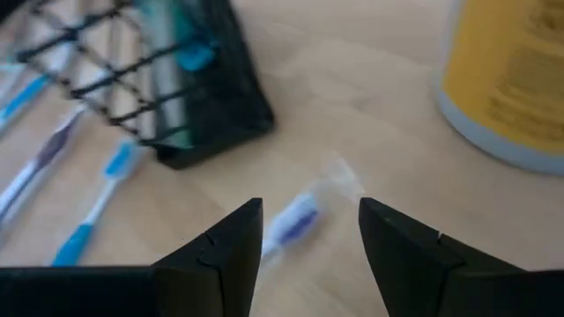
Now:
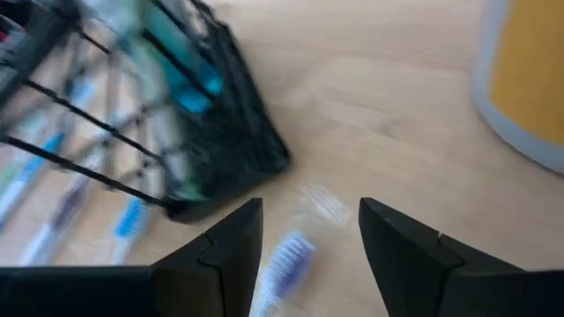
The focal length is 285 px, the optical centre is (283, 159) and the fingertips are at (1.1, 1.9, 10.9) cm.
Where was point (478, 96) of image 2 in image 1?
[435, 86]
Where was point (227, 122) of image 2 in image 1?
[220, 81]
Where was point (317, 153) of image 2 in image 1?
[297, 119]
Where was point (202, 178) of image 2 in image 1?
[193, 128]
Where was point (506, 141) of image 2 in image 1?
[453, 125]
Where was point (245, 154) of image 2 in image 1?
[234, 112]
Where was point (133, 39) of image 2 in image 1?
out of view
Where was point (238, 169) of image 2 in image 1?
[227, 124]
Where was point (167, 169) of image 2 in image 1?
[160, 116]
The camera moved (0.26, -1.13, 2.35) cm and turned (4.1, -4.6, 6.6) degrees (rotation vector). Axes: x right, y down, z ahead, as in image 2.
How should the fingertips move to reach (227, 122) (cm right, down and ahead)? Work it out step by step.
Match in image 1: (220, 81)
Lens distortion: small
Corrected for the turn = (220, 81) rotated by (-4.1, 4.6, -6.6) degrees = (237, 110)
Parallax in y = 110 - 122 = -12 px
Pixels from centre = 110 - 159 = -49 px
Depth = (focal length * move down - pixels from centre * move ahead) / parallax = (285 * (-1.13) - (-49) * 2.35) / (-12) = (-322.05 - (-115.15)) / (-12) = -206.9 / (-12) = 17.2 cm
Right of the camera = (x - centre x) * depth / focal length = (227 - 283) * 17.2 / 285 = -3.4 cm
Down from the camera = (y - centre y) * depth / focal length = (122 - 159) * 17.2 / 285 = -2.2 cm
From the fingertips = (right, down, depth) - fingertips = (-3.4, -2.2, 17.2) - (1.1, 1.9, 10.9) = (-4.5, -4.1, 6.3) cm
Between the fingers? no
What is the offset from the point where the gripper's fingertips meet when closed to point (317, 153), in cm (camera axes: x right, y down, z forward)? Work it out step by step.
Match in image 1: (297, 119)
Lens distortion: small
Corrected for the turn = (297, 119) rotated by (-4.1, 4.6, -6.6) degrees = (316, 137)
Parallax in y = 137 - 153 = -16 px
Pixels from centre = 137 - 159 = -22 px
Depth = (focal length * move down - pixels from centre * move ahead) / parallax = (285 * (-1.13) - (-22) * 2.35) / (-16) = (-322.05 - (-51.7)) / (-16) = -270.35 / (-16) = 16.9 cm
Right of the camera = (x - centre x) * depth / focal length = (317 - 283) * 16.9 / 285 = 2.0 cm
Down from the camera = (y - centre y) * depth / focal length = (153 - 159) * 16.9 / 285 = -0.4 cm
From the fingertips = (right, down, depth) - fingertips = (2.0, -0.4, 16.9) - (1.1, 1.9, 10.9) = (0.9, -2.3, 6.0) cm
Between the fingers? no
